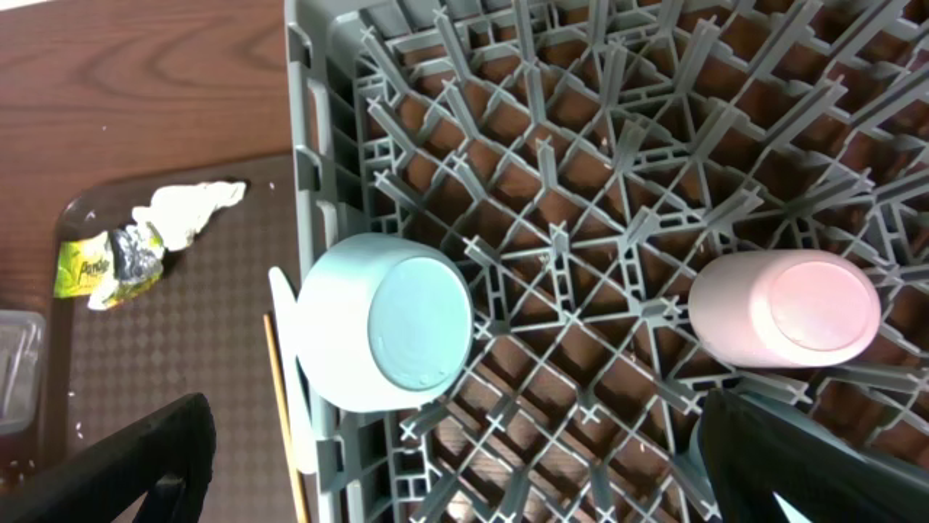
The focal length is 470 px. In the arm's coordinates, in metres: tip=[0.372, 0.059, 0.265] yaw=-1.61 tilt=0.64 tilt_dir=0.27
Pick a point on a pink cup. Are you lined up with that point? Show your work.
Pink cup: pixel (786, 305)
Spot straight below the gripper: (541, 368)
Error right in the picture ≈ 0.126 m
Error up in the picture ≈ 0.036 m
Picture right, in the arm's axes = (cos(yaw), sin(yaw)) = (cos(-1.61), sin(-1.61)) = (-0.039, -0.999)
Picture up, in the arm's axes = (-sin(yaw), cos(yaw)) = (0.999, -0.039)
Move = error right · picture right + error up · picture up = 0.126 · (-0.039, -0.999) + 0.036 · (0.999, -0.039) = (0.031, -0.127) m
Target = tip + move = (0.372, 0.059) + (0.031, -0.127) = (0.403, -0.068) m
Length of the move = √(0.031² + (-0.127)²) = 0.131 m
Lined up (within 0.02 m)? 0.131 ≥ 0.02, so no
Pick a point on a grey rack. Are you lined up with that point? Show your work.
Grey rack: pixel (595, 143)
Spot straight below the gripper: (541, 368)
Error right in the picture ≈ 0.045 m
Error up in the picture ≈ 0.170 m
Picture right, in the arm's axes = (cos(yaw), sin(yaw)) = (cos(-1.61), sin(-1.61)) = (-0.039, -0.999)
Picture up, in the arm's axes = (-sin(yaw), cos(yaw)) = (0.999, -0.039)
Move = error right · picture right + error up · picture up = 0.045 · (-0.039, -0.999) + 0.170 · (0.999, -0.039) = (0.168, -0.052) m
Target = tip + move = (0.372, 0.059) + (0.168, -0.052) = (0.540, 0.007) m
Length of the move = √(0.168² + (-0.052)²) = 0.176 m
Lined up (within 0.02 m)? 0.176 ≥ 0.02, so no
